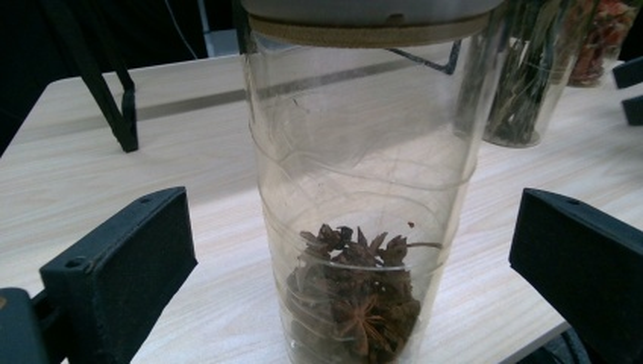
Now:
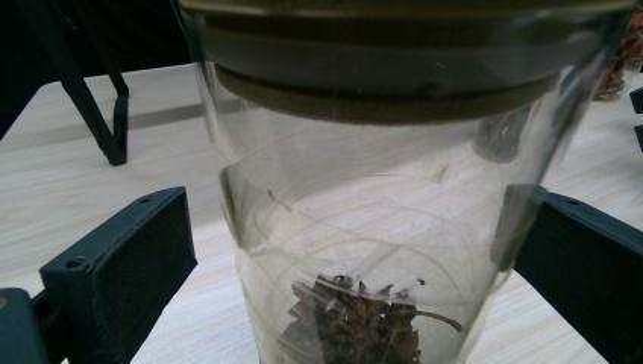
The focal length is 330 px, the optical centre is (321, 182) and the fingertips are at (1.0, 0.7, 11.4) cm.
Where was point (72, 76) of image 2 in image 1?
[90, 68]
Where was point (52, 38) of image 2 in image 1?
[73, 32]
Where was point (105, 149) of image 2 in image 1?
[119, 137]
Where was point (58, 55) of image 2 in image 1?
[77, 46]
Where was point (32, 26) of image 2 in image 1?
[56, 21]
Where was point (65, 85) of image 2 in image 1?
[85, 77]
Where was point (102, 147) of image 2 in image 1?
[116, 135]
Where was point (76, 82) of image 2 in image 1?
[95, 74]
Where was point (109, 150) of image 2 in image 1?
[123, 138]
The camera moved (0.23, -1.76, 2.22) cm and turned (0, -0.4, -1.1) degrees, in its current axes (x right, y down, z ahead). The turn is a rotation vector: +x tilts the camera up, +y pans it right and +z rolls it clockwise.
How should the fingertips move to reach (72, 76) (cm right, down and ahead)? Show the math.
Same point in image 1: (90, 68)
Lens distortion: small
With the camera's turn undone = (90, 68) rotated by (0, 0.4, 1.1) degrees = (96, 64)
Disparity in x = 96 - 72 = 24 px
Pixels from centre = 96 - 321 = -225 px
Depth = (focal length · move right - pixels from centre · move ahead) / disparity = (330 · 0.23 - (-225) · 2.22) / 24 = (75.9 - (-499.5)) / 24 = 575.4 / 24 = 24.0 cm
Right of the camera ≈ -18.4 cm
Down from the camera ≈ -7.8 cm
Offset = (right, down, depth) - fingertips = (-18.4, -7.8, 24.0) - (1.0, 0.7, 11.4) = (-19.4, -8.5, 12.6) cm
If I closed now, would that point be between the fingertips? no
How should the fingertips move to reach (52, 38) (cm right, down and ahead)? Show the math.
Same point in image 1: (73, 32)
Lens distortion: small
With the camera's turn undone = (73, 32) rotated by (0, 0.4, 1.1) degrees = (79, 28)
Disparity in x = 79 - 52 = 27 px
Pixels from centre = 79 - 321 = -242 px
Depth = (focal length · move right - pixels from centre · move ahead) / disparity = (330 · 0.23 - (-242) · 2.22) / 27 = (75.9 - (-537.24)) / 27 = 613.14 / 27 = 22.7 cm
Right of the camera ≈ -18.7 cm
Down from the camera ≈ -10.0 cm
Offset = (right, down, depth) - fingertips = (-18.7, -10.0, 22.7) - (1.0, 0.7, 11.4) = (-19.7, -10.7, 11.3) cm
If I closed now, would that point be between the fingertips? no
